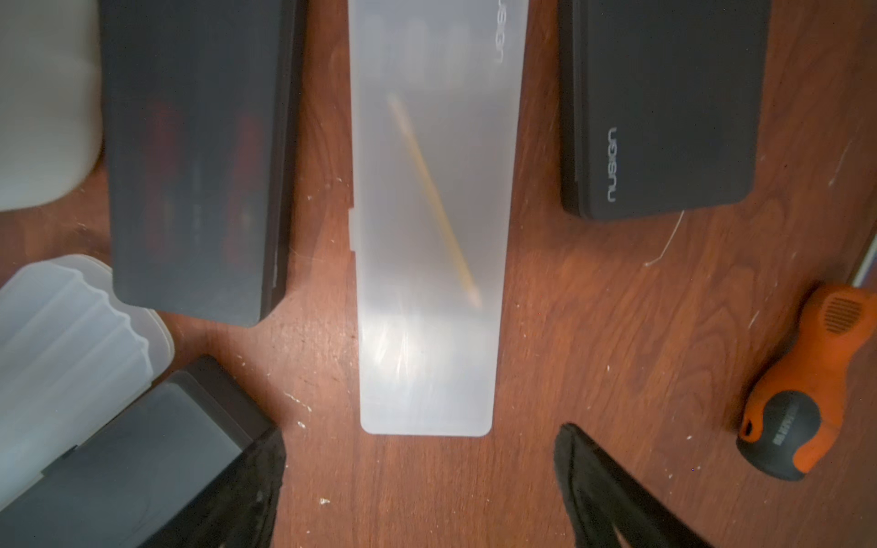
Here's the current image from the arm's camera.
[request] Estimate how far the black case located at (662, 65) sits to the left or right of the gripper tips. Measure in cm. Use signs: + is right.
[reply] 9.1
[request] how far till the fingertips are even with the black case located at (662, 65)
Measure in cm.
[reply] 7.6
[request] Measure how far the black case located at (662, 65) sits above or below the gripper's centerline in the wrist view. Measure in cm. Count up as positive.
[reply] 10.1
